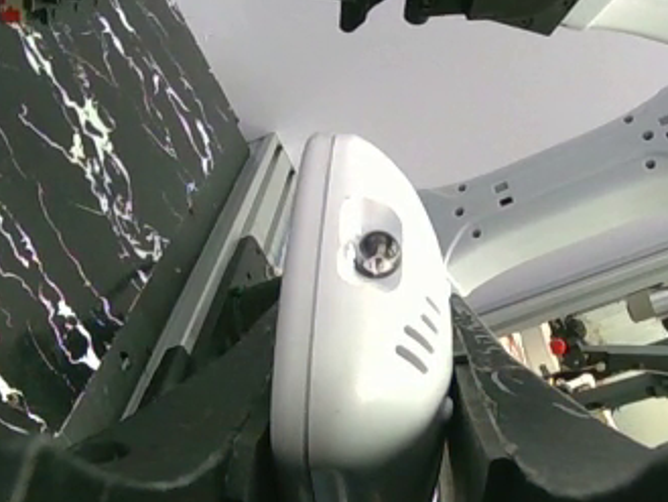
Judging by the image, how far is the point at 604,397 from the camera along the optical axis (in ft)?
4.754

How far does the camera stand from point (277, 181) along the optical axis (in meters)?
0.778

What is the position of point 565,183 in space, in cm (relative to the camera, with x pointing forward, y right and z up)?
(45.9, 13.7, 4.0)

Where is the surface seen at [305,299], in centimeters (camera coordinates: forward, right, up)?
(8.5, -0.3, -0.5)

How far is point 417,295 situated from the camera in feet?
0.287

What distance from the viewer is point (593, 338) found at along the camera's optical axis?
1449mm

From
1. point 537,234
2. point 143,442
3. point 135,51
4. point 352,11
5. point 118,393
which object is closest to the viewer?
point 143,442

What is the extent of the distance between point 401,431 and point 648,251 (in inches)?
33.07

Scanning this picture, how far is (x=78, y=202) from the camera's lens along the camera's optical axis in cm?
44.7

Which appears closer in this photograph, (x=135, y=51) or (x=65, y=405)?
(x=65, y=405)

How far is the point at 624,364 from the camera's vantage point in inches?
56.45

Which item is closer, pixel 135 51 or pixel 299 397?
pixel 299 397

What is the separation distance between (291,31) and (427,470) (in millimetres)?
717

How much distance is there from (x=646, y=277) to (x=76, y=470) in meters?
0.892

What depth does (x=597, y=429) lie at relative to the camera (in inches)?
3.29

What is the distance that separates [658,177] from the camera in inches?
17.20

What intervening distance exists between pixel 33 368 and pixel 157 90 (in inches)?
11.37

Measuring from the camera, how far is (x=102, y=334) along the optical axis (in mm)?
426

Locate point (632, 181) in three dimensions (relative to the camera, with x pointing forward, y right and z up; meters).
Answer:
(0.441, 0.171, 0.039)

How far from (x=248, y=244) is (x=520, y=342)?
54.7 cm

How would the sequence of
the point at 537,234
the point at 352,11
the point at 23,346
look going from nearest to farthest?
the point at 352,11
the point at 23,346
the point at 537,234

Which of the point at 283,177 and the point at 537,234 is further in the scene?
the point at 283,177

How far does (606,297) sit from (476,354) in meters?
0.816
